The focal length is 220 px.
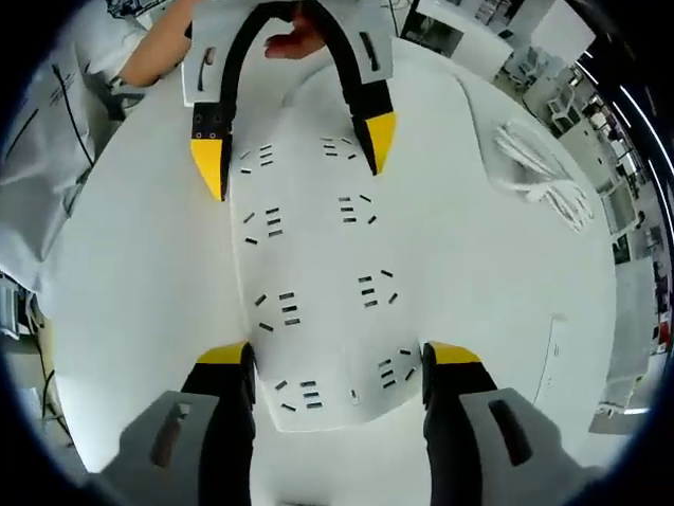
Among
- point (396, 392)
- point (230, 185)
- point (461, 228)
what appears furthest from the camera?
point (461, 228)

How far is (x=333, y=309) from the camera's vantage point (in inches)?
4.12

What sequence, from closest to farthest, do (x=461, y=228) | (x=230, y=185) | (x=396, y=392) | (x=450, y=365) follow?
(x=450, y=365) → (x=396, y=392) → (x=230, y=185) → (x=461, y=228)

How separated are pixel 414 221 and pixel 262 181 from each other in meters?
0.107

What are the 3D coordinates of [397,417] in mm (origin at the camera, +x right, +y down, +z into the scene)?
(41, 114, 120)

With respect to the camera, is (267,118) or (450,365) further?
(267,118)

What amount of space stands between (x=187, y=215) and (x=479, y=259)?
0.229 metres

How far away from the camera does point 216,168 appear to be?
4.44 inches

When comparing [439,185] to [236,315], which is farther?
[439,185]

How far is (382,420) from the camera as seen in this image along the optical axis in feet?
0.388

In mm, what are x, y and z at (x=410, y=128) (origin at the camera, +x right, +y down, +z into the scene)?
(70, -119, 182)

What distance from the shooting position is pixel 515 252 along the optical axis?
0.168 metres

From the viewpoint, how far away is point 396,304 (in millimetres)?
112

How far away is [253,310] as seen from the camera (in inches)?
4.06

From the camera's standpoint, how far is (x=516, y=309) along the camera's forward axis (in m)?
0.154

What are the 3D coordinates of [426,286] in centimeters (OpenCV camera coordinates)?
(6.2, 2.3, 14.6)

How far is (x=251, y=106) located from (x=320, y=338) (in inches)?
7.89

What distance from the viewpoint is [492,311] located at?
149mm

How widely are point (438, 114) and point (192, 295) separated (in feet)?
0.943

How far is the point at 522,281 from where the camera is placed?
0.162 m

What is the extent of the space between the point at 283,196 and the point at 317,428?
126 millimetres

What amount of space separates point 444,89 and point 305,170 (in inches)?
10.38
